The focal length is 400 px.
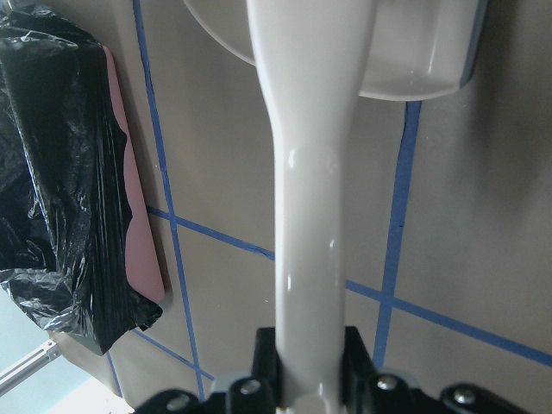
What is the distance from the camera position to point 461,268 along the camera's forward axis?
0.873 ft

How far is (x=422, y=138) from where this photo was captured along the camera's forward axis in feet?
0.807

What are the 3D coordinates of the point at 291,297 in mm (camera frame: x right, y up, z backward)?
(4, -30, -130)

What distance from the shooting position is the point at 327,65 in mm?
119

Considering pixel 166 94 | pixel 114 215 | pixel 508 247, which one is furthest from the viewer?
pixel 114 215

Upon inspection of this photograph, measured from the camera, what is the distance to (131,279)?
0.442 m

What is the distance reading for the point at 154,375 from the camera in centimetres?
63.2

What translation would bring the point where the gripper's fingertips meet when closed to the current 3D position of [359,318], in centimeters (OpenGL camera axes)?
(5.5, -3.6, -17.6)

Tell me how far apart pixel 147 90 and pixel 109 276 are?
194mm

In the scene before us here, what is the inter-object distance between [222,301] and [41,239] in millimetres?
284

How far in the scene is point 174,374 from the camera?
588 mm

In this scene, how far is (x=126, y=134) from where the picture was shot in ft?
1.317

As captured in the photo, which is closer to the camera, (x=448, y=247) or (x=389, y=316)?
(x=448, y=247)

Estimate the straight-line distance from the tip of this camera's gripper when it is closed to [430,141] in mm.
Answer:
153

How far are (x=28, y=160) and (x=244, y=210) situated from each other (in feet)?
0.603

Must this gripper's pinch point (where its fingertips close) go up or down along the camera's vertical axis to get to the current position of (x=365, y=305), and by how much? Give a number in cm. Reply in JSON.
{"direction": "down", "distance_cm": 2.3}

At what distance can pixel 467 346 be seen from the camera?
0.287 meters

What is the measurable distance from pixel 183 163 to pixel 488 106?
0.265 m

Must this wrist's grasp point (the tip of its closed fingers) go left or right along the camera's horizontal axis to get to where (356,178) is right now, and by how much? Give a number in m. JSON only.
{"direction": "right", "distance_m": 0.043}

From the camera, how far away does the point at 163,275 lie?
0.488 m

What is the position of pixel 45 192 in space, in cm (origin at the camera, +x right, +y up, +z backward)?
(-20.3, 1.0, -34.3)

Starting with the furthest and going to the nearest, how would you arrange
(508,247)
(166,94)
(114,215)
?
1. (114,215)
2. (166,94)
3. (508,247)

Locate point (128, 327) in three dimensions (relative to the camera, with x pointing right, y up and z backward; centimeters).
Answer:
(-17.5, -14.0, -45.4)

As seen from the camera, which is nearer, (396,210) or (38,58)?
(396,210)

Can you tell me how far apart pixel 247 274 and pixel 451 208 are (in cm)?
21.1

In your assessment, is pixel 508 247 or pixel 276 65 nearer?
pixel 276 65

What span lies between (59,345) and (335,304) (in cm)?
92.6
